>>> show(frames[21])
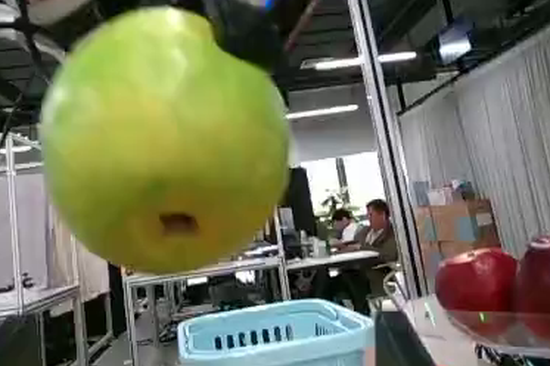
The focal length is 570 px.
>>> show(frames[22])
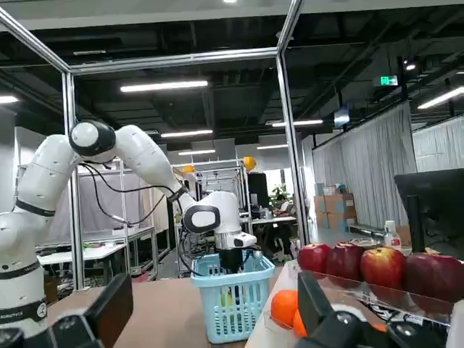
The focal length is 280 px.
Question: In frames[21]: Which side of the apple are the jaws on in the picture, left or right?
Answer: Right

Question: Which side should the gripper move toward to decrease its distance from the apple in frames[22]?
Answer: Right

